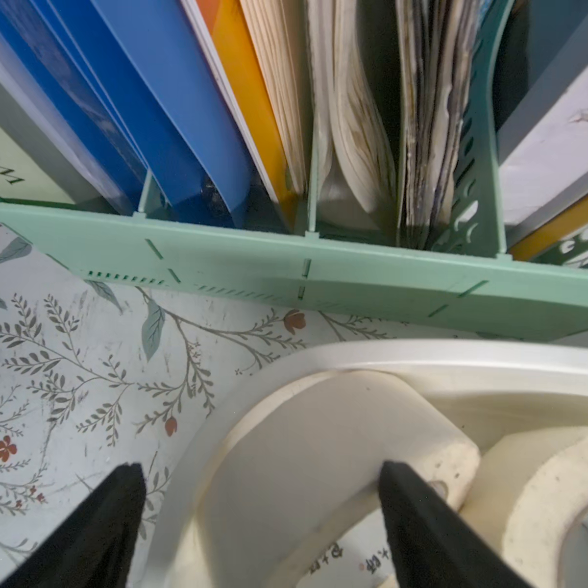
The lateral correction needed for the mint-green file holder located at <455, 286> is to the right.
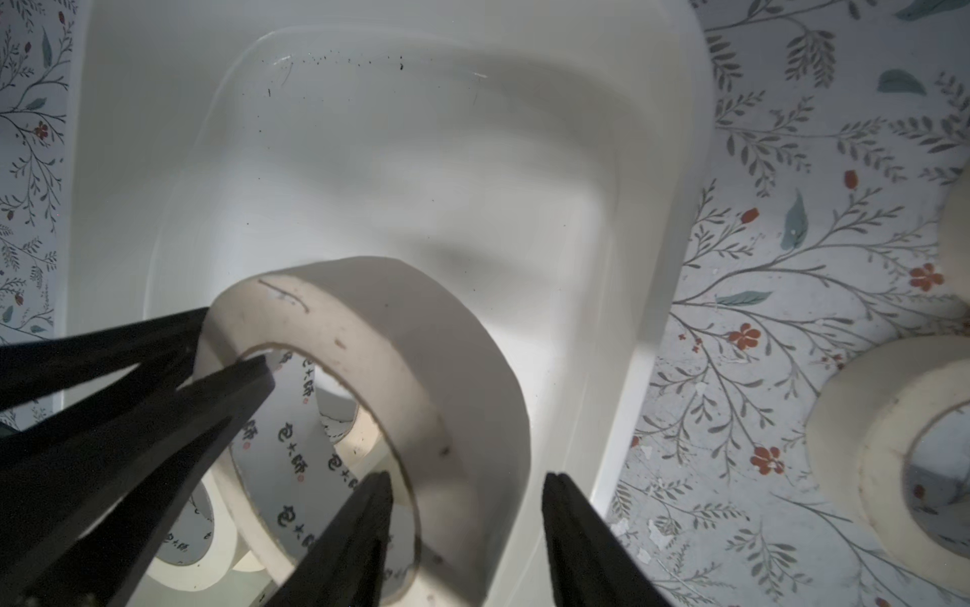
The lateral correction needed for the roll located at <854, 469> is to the right.
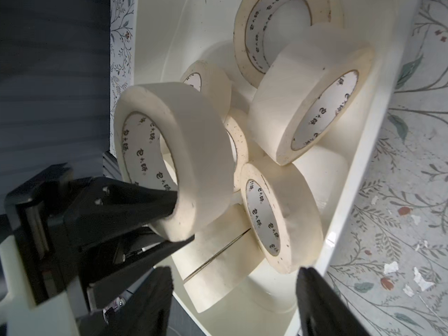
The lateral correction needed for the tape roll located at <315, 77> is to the right.
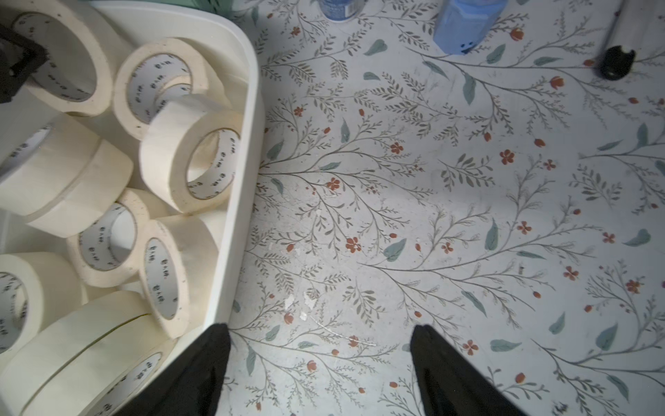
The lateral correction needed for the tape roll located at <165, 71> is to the left.
